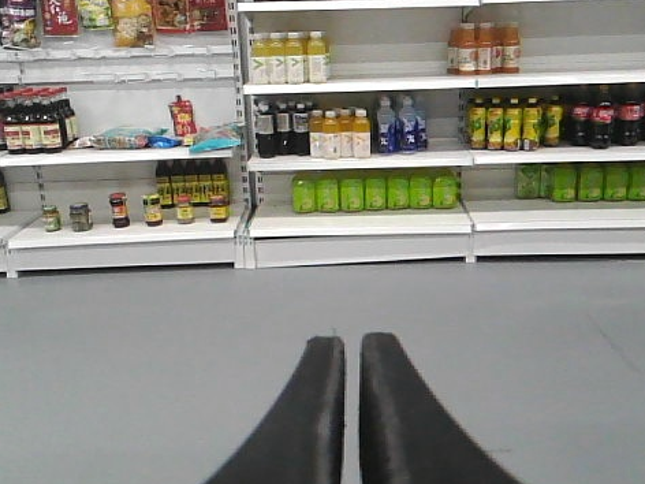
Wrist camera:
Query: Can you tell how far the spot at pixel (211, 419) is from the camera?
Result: About 1766 millimeters.
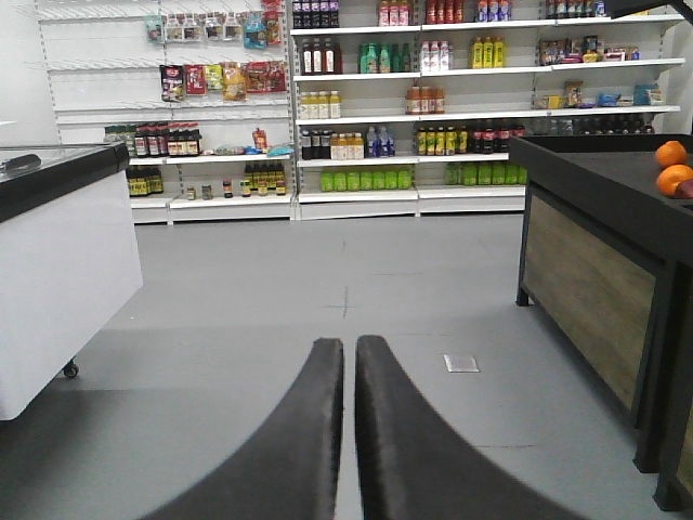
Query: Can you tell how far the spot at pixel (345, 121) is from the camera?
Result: About 3806 millimeters.
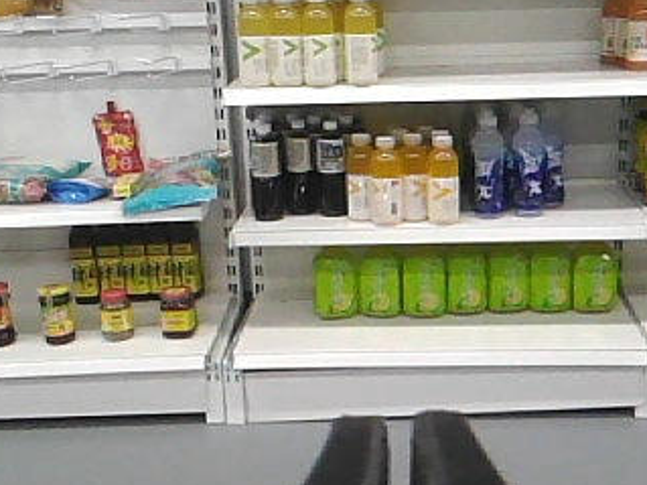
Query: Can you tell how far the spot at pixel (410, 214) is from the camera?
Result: About 2103 millimeters.
